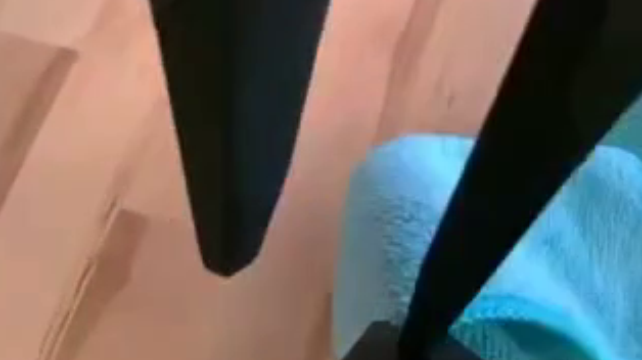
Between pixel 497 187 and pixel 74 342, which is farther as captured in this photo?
pixel 74 342

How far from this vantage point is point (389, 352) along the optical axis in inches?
3.48

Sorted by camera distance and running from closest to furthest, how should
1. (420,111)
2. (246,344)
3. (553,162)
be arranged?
(553,162)
(246,344)
(420,111)

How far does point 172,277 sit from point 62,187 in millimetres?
58

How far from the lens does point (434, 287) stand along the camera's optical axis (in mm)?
86

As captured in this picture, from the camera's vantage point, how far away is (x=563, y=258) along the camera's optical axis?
0.183 metres

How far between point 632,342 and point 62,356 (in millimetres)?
183

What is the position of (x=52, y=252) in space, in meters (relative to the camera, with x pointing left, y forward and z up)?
(0.098, 0.240, -0.027)

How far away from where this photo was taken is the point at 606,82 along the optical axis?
69mm

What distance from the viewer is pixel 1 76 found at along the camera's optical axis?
27.5cm

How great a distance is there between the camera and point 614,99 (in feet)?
0.229

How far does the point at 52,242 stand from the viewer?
0.242 meters

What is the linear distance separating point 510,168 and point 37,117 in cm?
23.3

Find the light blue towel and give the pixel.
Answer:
[510,342]

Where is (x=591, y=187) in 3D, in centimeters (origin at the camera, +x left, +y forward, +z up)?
(-7.9, 19.0, -0.2)

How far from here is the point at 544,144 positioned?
73 millimetres

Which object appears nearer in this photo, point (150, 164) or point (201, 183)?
point (201, 183)

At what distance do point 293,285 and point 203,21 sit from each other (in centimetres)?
15.8
